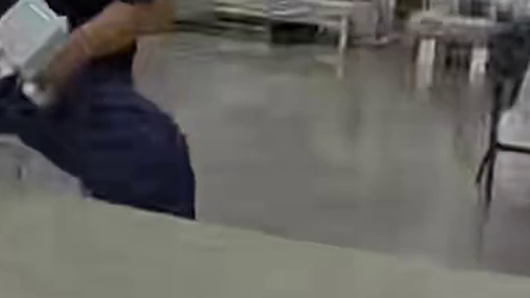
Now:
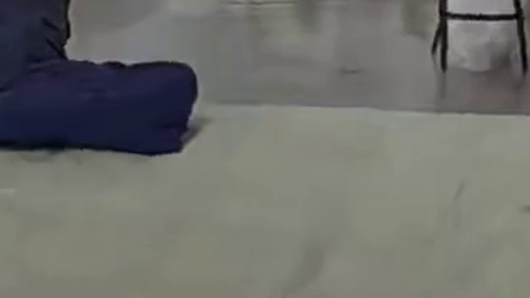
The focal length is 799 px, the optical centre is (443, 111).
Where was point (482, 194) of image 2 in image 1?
out of view
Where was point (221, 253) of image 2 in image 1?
out of view
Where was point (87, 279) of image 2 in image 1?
out of view
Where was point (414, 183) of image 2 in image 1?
out of view
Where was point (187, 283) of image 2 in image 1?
out of view
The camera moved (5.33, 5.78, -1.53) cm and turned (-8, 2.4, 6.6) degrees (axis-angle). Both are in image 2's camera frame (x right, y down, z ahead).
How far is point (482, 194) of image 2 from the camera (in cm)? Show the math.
Match in image 1: out of view, so can't triangulate
Estimated depth ≈ 81.0 cm
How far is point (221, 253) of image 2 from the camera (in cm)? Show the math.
Match in image 1: out of view, so can't triangulate
Estimated depth ≈ 66.2 cm
